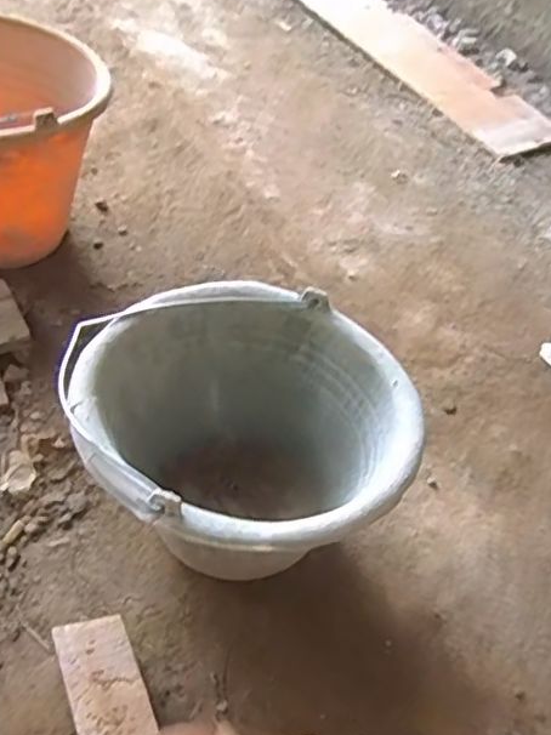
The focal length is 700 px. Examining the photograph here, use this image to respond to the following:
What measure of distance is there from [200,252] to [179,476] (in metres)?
0.356

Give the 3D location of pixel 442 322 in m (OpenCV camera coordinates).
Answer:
(0.188, -0.047, 0.841)

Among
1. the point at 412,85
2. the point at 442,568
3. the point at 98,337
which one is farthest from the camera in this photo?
the point at 412,85

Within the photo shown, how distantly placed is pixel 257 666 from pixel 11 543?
0.238 metres

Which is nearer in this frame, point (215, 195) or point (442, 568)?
point (442, 568)

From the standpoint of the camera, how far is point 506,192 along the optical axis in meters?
1.093

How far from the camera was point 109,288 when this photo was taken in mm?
840

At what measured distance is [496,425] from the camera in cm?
74.3

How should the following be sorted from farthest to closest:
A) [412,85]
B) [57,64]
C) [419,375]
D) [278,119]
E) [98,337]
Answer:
[412,85] → [278,119] → [57,64] → [419,375] → [98,337]

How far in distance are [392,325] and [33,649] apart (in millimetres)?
516

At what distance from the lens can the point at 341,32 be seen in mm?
1427

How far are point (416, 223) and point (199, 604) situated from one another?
24.22 inches

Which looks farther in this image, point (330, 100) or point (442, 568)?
point (330, 100)

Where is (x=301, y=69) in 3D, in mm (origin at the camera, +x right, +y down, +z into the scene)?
(37, -506, 1283)

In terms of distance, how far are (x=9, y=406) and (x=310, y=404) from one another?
0.982 ft

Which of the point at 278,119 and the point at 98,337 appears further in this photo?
the point at 278,119

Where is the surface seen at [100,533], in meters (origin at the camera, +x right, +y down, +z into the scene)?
(-0.158, 0.150, 0.602)

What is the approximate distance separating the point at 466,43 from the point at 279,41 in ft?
1.227

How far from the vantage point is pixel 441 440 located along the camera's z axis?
2.362 feet

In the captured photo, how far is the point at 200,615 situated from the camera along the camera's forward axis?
22.17 inches

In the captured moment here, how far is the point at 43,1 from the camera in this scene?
1353 millimetres

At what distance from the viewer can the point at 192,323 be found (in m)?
0.601

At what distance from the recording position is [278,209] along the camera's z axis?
3.191ft
